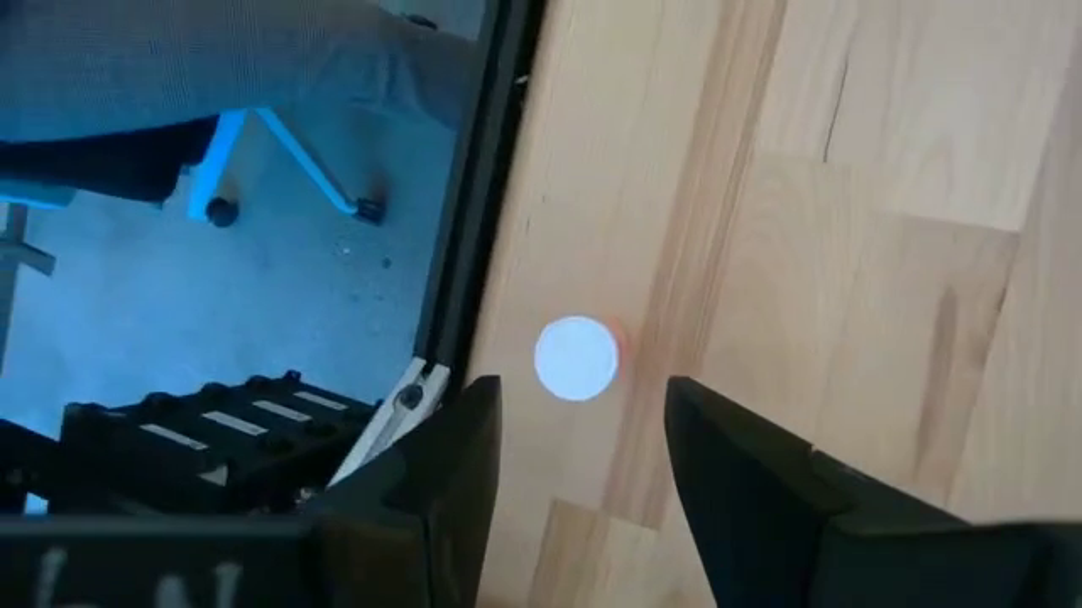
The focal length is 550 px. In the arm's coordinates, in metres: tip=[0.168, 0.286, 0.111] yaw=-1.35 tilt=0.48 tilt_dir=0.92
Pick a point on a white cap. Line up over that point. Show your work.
White cap: pixel (577, 352)
Spot straight below the gripper: (663, 344)
Error right in the picture ≈ -0.020 m
Error up in the picture ≈ 0.002 m
Picture right, in the arm's axes = (cos(yaw), sin(yaw)) = (cos(-1.35), sin(-1.35)) = (0.219, -0.976)
Picture up, in the arm's axes = (-sin(yaw), cos(yaw)) = (0.976, 0.219)
Move = error right × picture right + error up × picture up = -0.020 × (0.219, -0.976) + 0.002 × (0.976, 0.219) = (-0.002, 0.020) m
Goal = tip + move = (0.168, 0.286) + (-0.002, 0.020) = (0.166, 0.306) m
Distance to move = √((-0.002)² + 0.020²) = 0.02010 m
Lined up before moving (within 0.02 m)? 0.02010 ≥ 0.02, so no
